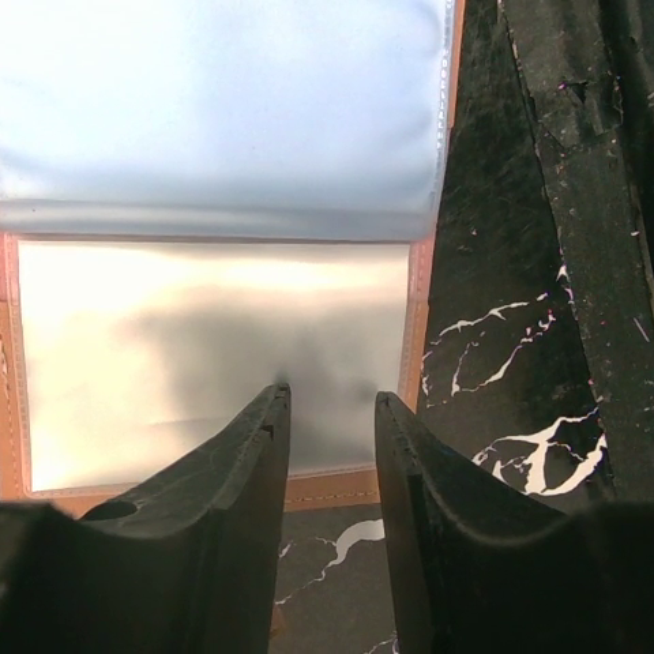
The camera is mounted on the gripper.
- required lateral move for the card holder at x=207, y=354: Left.
